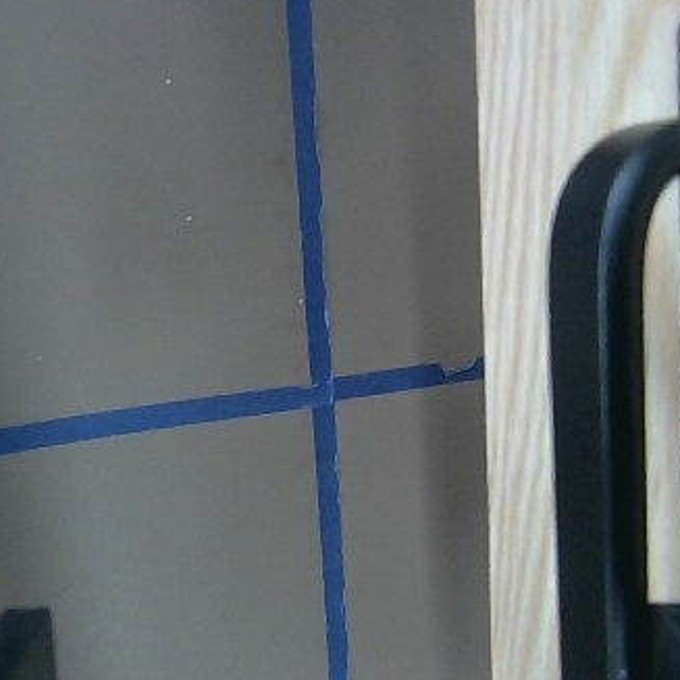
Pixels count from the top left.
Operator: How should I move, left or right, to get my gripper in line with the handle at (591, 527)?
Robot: right
